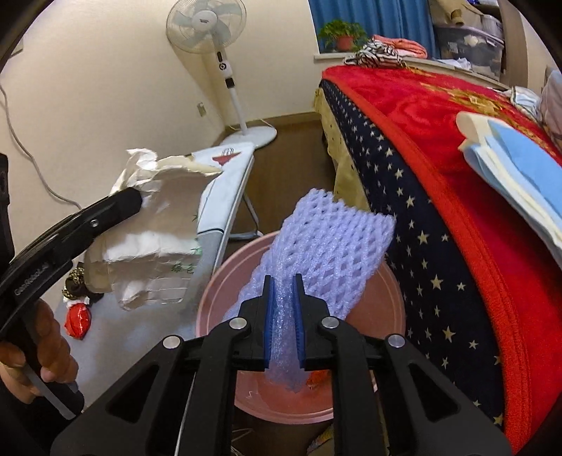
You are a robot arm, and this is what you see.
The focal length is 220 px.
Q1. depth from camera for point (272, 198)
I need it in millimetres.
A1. I'd say 935 mm.

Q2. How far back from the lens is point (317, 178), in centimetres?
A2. Roughly 98.1 cm.

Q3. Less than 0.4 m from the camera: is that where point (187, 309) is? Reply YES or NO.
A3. YES.

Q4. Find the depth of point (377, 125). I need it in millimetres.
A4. The camera is 251 mm from point (377, 125).

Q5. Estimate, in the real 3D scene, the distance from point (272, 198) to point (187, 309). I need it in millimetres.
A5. Just about 732 mm.

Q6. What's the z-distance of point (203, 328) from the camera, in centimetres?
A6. Roughly 23.6 cm from the viewpoint.

